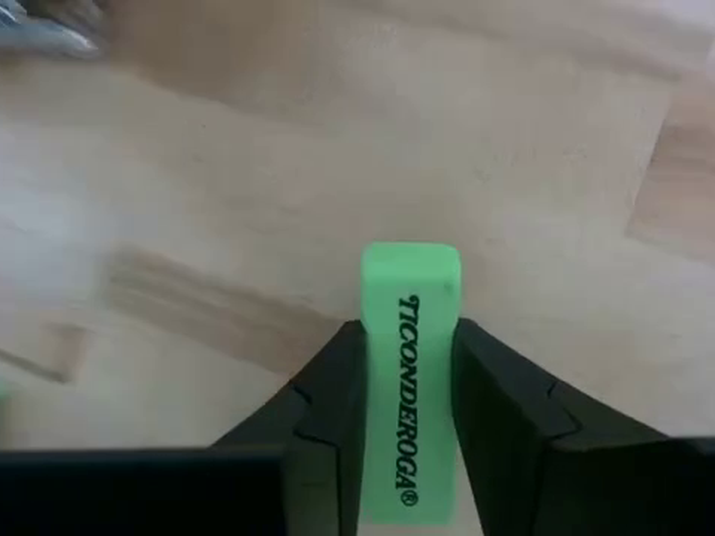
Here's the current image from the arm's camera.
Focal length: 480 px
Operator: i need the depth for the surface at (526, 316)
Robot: around 4.9 in
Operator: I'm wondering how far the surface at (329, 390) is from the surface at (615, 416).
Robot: around 1.6 in
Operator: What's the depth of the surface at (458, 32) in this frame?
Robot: around 5.0 in
